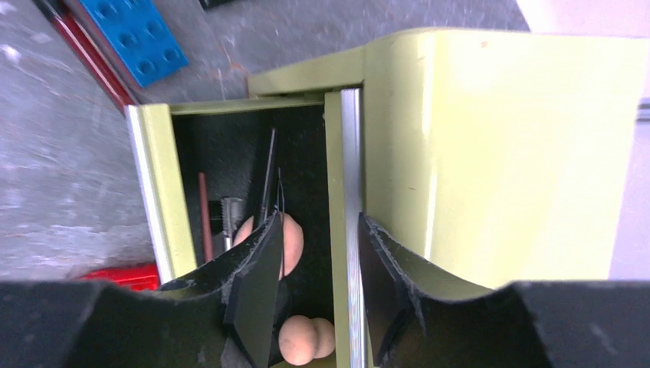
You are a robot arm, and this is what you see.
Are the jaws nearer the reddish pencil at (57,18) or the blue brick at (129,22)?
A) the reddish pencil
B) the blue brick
B
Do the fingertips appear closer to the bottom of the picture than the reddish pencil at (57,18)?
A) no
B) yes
B
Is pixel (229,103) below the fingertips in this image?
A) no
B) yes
A
